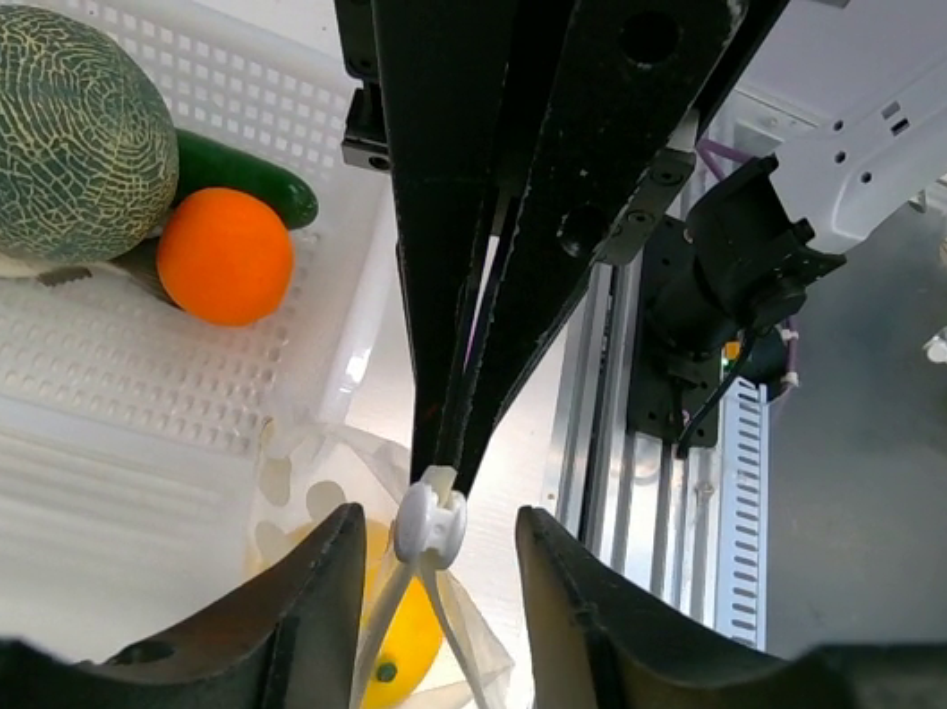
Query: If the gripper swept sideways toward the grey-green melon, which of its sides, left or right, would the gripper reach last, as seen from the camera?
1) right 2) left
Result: 2
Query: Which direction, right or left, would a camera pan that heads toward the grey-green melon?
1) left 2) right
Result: 1
